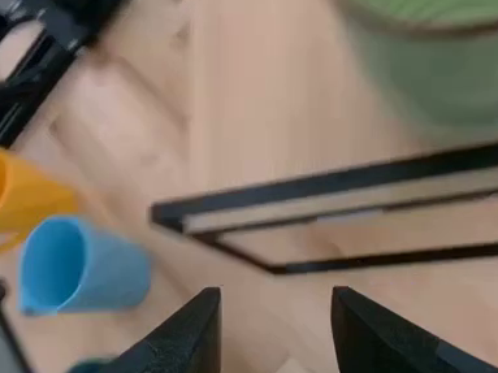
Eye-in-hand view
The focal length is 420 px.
Input: Relative to the green mug at (473,46), is the gripper on the right?
Output: No.
Input: Would 1 cm of travel straight ahead put the fingertips further forward than the green mug at (473,46)?
Output: No.
